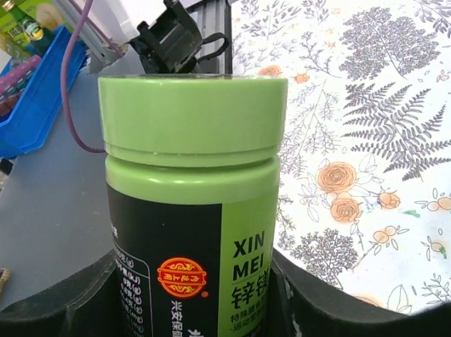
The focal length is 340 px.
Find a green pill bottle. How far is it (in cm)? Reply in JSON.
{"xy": [193, 142], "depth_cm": 7.2}
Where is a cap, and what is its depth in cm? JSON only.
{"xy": [165, 120], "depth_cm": 7.1}
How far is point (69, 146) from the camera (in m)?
0.65
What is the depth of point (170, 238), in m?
0.08
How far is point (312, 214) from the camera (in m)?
0.34
